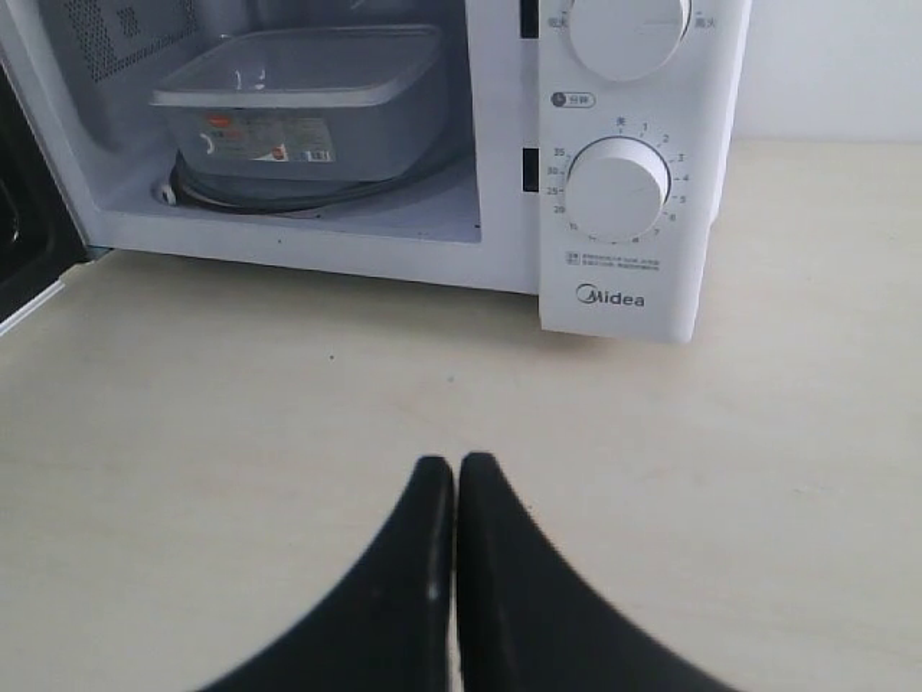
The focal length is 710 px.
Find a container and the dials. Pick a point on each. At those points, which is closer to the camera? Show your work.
Container: at (303, 101), depth ~ 43.0 cm
Dials: at (618, 189), depth ~ 31.1 cm
Compare the depths: 31.1 < 43.0
Closer to the camera: dials
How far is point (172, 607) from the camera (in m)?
0.295
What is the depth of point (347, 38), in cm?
52.0
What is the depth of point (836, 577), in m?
0.279
